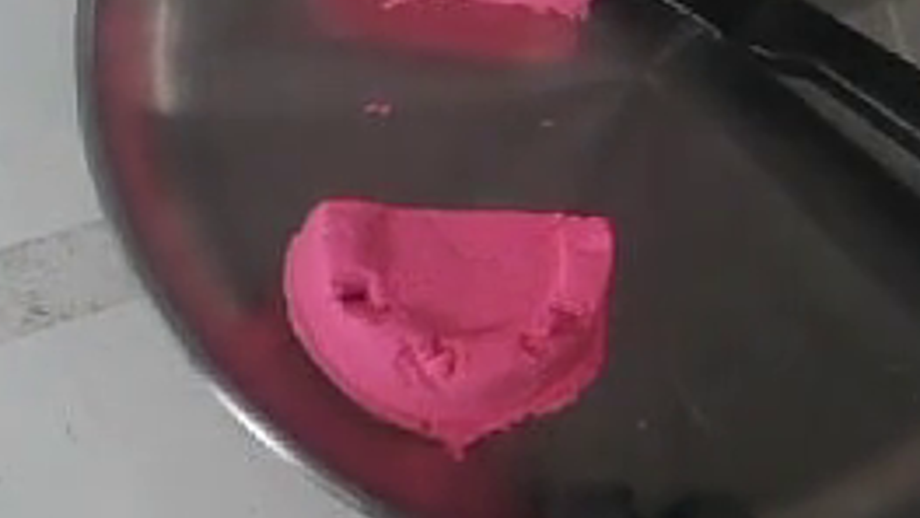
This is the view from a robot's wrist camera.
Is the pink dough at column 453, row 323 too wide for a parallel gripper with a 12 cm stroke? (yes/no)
no
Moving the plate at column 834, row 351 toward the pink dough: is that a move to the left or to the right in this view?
left
